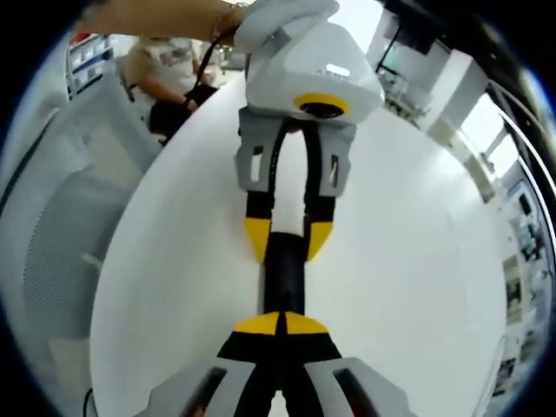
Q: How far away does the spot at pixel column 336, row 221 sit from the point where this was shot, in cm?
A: The estimated depth of the spot at pixel column 336, row 221 from the camera is 22.2 centimetres.
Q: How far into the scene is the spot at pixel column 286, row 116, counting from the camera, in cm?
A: The distance from the camera to the spot at pixel column 286, row 116 is 11.9 centimetres.
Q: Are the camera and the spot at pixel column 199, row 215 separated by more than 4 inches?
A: yes
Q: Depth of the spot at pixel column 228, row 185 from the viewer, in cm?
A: The distance between the lens and the spot at pixel column 228, row 185 is 21.8 centimetres.
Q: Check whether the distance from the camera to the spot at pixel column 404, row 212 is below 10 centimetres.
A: no
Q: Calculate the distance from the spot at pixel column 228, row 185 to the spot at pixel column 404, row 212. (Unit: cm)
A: In the real scene, the spot at pixel column 228, row 185 and the spot at pixel column 404, row 212 are separated by 27.8 centimetres, point to point.
